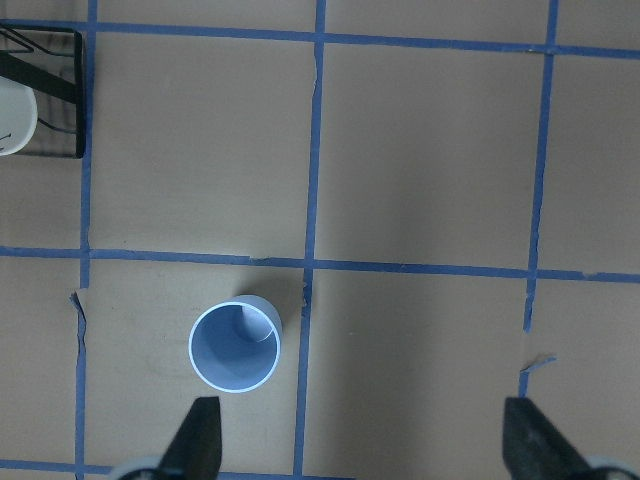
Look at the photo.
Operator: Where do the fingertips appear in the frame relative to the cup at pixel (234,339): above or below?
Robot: Below
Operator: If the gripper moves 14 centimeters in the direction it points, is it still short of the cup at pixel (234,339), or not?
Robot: Yes
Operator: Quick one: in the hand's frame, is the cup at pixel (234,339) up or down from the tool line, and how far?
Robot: Down 8.3 centimeters
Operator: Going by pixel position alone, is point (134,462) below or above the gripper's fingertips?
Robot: Below
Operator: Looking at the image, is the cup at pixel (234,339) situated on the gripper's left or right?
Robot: Left
